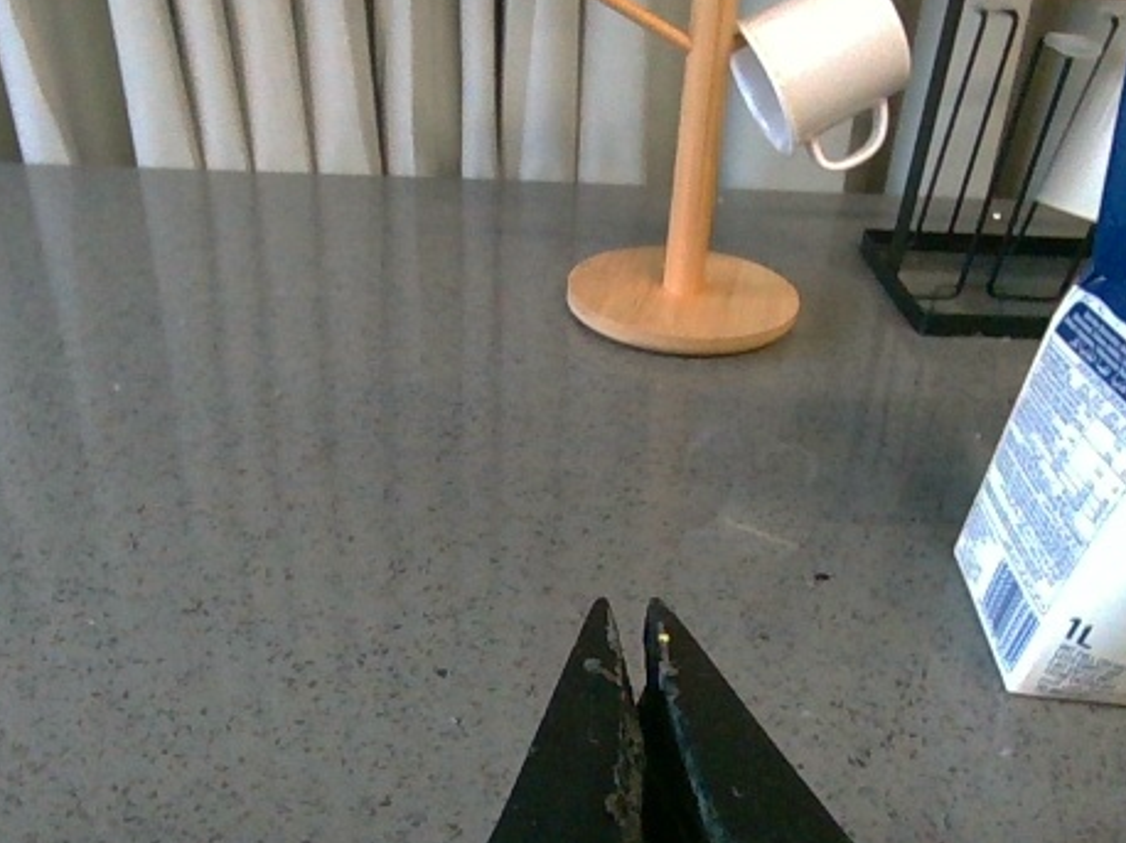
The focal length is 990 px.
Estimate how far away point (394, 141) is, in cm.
73.7
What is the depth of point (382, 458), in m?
0.40
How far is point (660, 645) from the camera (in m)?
0.09
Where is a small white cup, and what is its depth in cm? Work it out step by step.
Position in the image: (824, 60)
Edge pixels: (755, 115), (906, 37)
Size in the image = sqrt((906 - 755)^2 + (115 - 37)^2) = 170 px
Actual size: about 8.3 cm
Distance = focal length * actual size / size in the image = 990 * 8.3 / 170 = 48.3 cm
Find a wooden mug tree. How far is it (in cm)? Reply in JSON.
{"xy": [677, 296], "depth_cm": 53.0}
